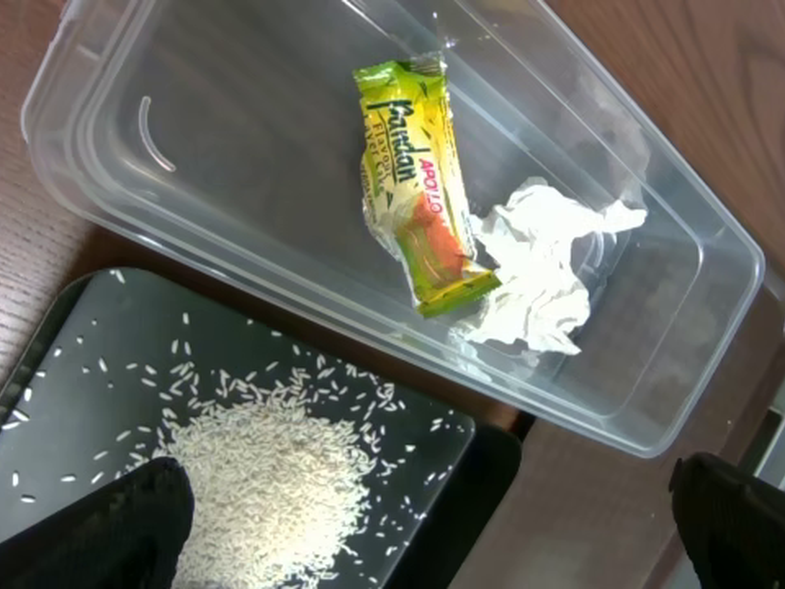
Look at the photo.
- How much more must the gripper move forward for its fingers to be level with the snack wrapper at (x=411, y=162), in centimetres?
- About 18.9 cm, forward only.
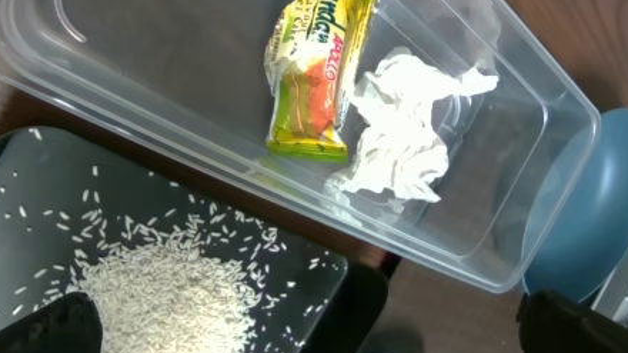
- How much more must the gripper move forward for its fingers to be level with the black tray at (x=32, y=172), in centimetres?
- About 13.7 cm, forward only.
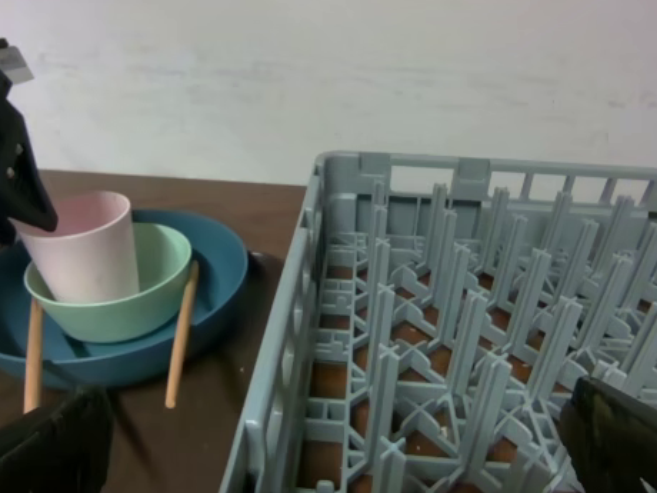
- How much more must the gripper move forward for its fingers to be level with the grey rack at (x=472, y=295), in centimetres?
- About 16.1 cm, forward only.
